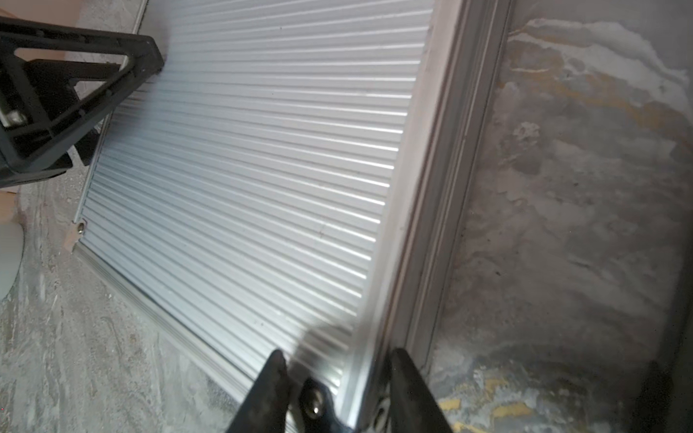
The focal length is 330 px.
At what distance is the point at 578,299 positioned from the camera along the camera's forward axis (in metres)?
0.120

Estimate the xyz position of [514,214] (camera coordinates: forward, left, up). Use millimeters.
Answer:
(133, -67, 1)

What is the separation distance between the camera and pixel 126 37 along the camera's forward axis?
15.6 centimetres

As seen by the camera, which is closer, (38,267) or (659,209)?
(659,209)

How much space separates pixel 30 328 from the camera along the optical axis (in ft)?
1.175

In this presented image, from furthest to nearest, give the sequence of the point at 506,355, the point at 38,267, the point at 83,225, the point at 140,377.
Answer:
the point at 38,267, the point at 140,377, the point at 83,225, the point at 506,355

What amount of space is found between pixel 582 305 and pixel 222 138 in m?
0.148

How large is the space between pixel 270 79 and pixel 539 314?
0.430ft

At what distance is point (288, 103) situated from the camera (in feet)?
0.383

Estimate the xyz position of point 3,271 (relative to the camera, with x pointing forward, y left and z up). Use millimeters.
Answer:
(396, 416, -62)

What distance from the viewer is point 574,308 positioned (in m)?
0.120

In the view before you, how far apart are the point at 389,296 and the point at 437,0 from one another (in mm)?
78

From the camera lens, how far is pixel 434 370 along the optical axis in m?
0.142

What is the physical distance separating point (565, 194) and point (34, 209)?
0.561m

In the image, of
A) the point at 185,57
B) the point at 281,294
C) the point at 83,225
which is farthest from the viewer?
the point at 83,225

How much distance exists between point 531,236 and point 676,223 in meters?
0.041

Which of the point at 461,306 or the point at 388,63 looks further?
the point at 461,306

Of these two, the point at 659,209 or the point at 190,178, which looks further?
the point at 190,178

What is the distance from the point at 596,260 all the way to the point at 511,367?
0.155 ft

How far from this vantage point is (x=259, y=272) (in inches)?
4.45

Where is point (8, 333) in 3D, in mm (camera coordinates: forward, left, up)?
(390, 398, -128)

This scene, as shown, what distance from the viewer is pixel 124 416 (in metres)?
0.248

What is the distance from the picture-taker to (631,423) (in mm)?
110
